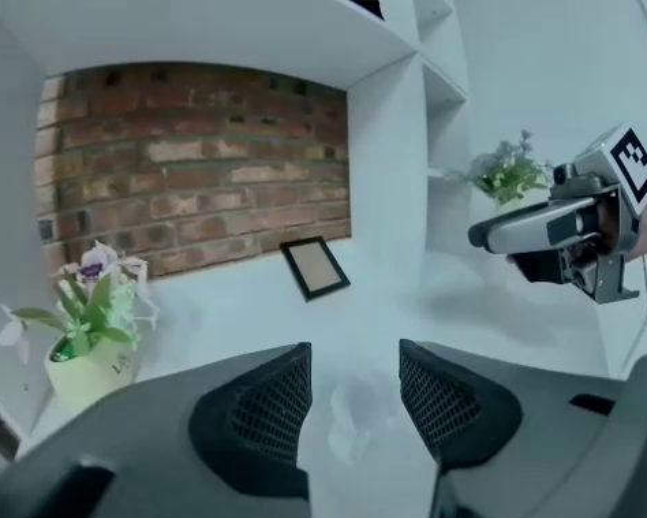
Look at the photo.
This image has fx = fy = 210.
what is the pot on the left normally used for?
it's used for holding a plant or flowers.
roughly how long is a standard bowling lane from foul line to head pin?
60 feet, about 18 metres
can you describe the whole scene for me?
two dark gripper fingers reach in from the bottom toward a white surface with a small black-edged frame on it. there's a pale pot of white and purple flowers on the left and a leafy plant with small flowers on the right, with a brick-look panel behind. another gripper with a black and white square marker on it comes in from the right.
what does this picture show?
a gripper's view of a white shelf unit with a brick-patterned back, a small dark frame, some potted flowers and another gripper device on the right.
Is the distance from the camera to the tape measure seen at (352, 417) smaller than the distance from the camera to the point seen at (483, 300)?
yep
